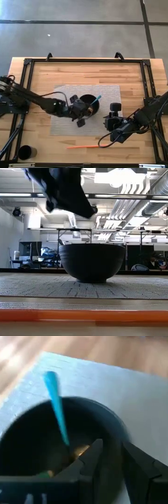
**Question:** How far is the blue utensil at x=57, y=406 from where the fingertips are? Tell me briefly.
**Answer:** Around 0.110 m to the blue utensil at x=57, y=406.

